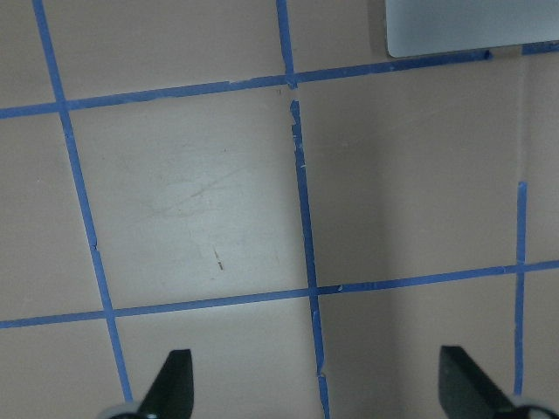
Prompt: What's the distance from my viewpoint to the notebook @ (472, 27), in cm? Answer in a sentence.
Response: The notebook @ (472, 27) has a depth from the camera of 40.0 cm.

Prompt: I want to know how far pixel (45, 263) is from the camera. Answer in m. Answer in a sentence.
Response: Pixel (45, 263) sits 0.466 m from the camera.

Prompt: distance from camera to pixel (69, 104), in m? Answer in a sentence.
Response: From the lens, pixel (69, 104) is about 0.423 m away.

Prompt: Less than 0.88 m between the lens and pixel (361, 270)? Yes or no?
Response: Yes

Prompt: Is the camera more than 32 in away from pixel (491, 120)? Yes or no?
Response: No

